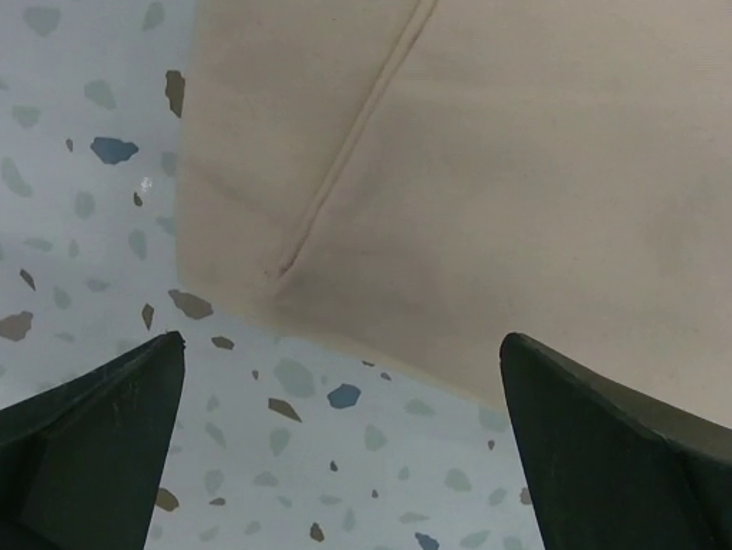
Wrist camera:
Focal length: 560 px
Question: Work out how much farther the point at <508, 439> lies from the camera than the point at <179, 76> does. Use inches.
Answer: 1.8 inches

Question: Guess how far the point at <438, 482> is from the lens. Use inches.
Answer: 10.7 inches

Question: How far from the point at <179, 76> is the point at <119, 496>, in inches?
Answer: 6.4 inches

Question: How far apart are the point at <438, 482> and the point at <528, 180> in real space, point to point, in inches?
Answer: 6.1 inches

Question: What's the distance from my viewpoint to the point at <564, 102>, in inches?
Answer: 7.0 inches

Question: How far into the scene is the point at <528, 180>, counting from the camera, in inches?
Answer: 7.4 inches

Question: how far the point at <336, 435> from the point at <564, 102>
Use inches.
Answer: 6.9 inches

